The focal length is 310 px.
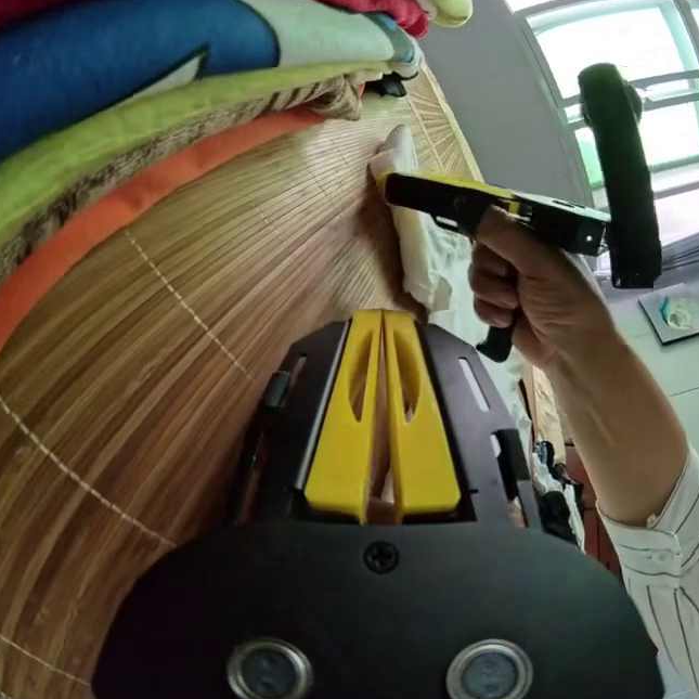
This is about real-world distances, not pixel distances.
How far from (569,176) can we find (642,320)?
1.782m

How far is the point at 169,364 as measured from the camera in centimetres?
15.2

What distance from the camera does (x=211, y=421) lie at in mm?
165

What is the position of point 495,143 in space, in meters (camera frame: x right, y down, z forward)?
(1.368, -1.948, 2.279)

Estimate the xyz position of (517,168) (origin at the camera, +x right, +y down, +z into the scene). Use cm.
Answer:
(162.8, -175.9, 237.5)

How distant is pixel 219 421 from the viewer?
169 mm

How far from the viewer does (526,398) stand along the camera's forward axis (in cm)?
121.2

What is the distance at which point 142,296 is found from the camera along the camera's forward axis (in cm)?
14.5

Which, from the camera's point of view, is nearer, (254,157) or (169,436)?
(169,436)

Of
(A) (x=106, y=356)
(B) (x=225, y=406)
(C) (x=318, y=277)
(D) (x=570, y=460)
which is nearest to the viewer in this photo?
(A) (x=106, y=356)

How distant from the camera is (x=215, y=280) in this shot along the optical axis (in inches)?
7.24

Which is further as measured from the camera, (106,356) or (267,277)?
(267,277)

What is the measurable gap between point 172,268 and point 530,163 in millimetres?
3310

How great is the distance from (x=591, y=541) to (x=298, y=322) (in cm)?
217.5

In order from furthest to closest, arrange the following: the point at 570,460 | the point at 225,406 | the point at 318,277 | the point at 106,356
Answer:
the point at 570,460 > the point at 318,277 > the point at 225,406 > the point at 106,356

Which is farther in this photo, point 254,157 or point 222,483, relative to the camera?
point 254,157

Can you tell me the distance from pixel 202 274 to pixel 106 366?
8.1 cm

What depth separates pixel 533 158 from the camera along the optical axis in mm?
2243

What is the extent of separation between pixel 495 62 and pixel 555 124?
0.805 m

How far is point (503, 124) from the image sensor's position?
2.119m

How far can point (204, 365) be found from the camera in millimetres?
168

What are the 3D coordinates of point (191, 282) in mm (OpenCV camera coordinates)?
(-97, -39, 171)

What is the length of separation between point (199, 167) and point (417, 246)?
0.286 m
